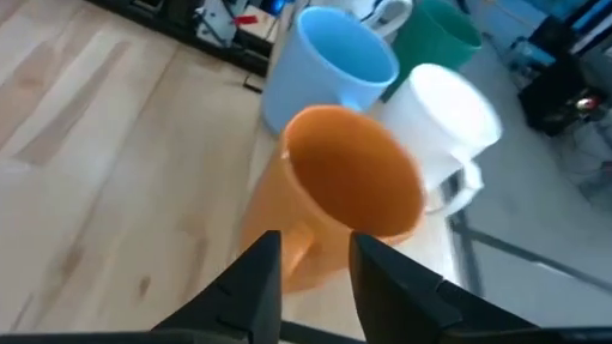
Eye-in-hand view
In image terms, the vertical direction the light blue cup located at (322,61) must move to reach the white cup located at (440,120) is down.
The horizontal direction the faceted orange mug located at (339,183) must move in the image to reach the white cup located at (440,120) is right.
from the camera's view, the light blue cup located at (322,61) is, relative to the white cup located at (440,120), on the left.
